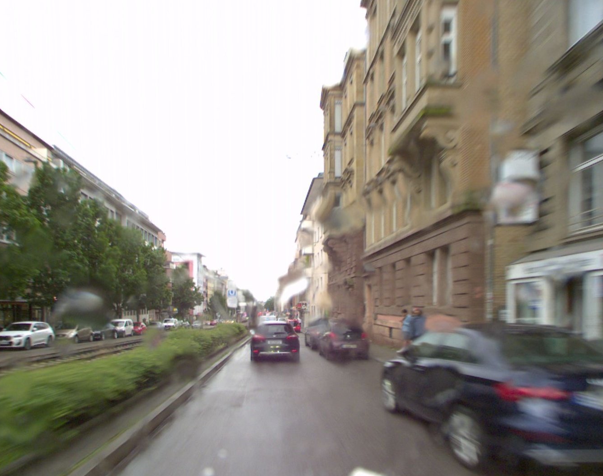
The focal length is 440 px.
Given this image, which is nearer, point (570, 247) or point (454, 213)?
point (570, 247)

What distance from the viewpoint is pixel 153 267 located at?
56.1 m

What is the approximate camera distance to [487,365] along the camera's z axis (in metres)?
4.35

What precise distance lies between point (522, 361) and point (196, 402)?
5713 millimetres

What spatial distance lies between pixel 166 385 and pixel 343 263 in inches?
1041

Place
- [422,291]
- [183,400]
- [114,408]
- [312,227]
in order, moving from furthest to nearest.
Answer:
[312,227] → [422,291] → [183,400] → [114,408]

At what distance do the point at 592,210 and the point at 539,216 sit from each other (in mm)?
1351

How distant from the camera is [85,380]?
5020 millimetres

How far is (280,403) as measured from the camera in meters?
7.59

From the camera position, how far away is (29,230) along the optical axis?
85.8ft

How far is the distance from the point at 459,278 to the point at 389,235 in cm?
801

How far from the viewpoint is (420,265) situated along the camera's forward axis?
17.1 m

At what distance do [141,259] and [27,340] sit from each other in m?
26.3

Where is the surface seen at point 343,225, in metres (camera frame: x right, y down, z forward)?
(3.03, -0.79, 34.07)

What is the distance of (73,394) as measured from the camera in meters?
4.62

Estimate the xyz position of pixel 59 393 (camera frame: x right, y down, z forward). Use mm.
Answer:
(-2597, 1618, 4282)

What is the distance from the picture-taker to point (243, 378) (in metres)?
10.9

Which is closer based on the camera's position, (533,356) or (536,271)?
(533,356)

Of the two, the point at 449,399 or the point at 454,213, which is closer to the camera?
the point at 449,399

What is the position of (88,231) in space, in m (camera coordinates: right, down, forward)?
(-19.23, -0.53, 38.54)

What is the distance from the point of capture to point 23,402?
3.96m

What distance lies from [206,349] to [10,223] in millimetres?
18237

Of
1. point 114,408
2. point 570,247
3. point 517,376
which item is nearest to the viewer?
point 517,376
